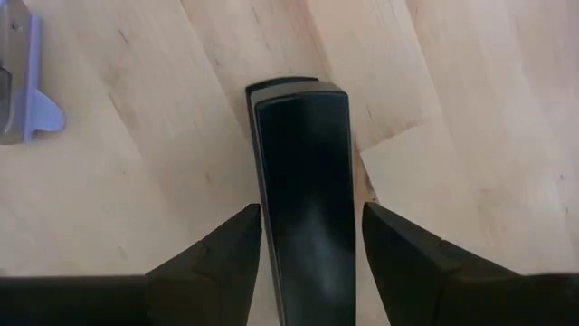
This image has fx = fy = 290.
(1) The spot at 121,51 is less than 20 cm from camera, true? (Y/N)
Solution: Y
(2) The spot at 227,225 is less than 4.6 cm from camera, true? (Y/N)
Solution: N
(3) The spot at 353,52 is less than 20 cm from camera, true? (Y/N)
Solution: Y
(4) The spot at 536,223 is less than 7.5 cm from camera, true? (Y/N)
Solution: N
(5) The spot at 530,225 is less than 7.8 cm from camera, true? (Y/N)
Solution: N
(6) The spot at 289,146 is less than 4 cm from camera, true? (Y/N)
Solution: N
